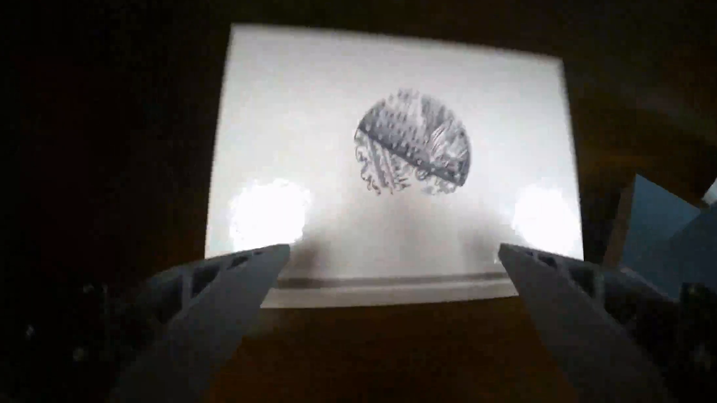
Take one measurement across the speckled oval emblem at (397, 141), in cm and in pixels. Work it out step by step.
True size ≈ 7.4 cm
Endpoints: (355, 142), (468, 141)
Apparent size = √((468 - 355)² + (142 - 141)²) = 113 px
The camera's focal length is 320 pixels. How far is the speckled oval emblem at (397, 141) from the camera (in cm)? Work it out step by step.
Depth = focal length × true size / apparent size = 320 × 7.4 / 113 = 21.0 cm
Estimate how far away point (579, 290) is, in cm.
7.0
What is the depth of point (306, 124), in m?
0.20
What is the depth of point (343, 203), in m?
0.18
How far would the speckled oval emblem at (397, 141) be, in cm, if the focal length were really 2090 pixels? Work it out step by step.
Depth = focal length × true size / apparent size = 2090 × 7.4 / 113 = 136.9 cm
